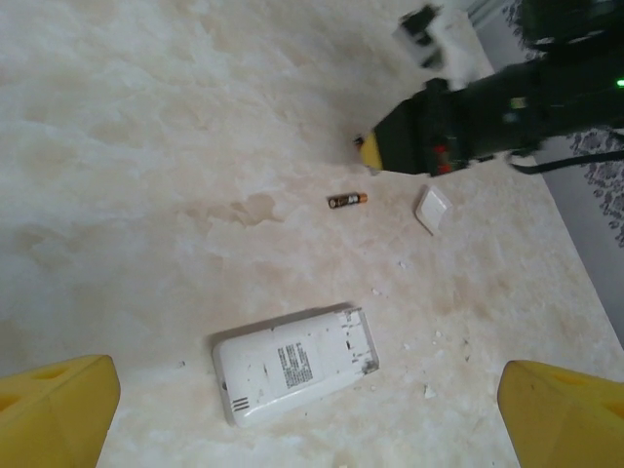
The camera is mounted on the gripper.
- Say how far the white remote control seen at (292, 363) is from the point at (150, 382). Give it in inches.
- Measured in 3D, the distance from the white remote control seen at (292, 363) to the point at (150, 382) is 3 inches.
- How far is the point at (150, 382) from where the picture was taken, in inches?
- The point at (150, 382) is at a depth of 9 inches.
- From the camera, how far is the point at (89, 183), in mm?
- Along the camera's viewing axis, the point at (89, 183) is 239 millimeters out.
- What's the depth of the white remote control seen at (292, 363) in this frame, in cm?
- Seen from the camera, the white remote control seen at (292, 363) lies at a depth of 25 centimeters.
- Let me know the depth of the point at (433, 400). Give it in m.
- Along the camera's viewing axis, the point at (433, 400) is 0.33 meters out.
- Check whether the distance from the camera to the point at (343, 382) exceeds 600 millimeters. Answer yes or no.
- no
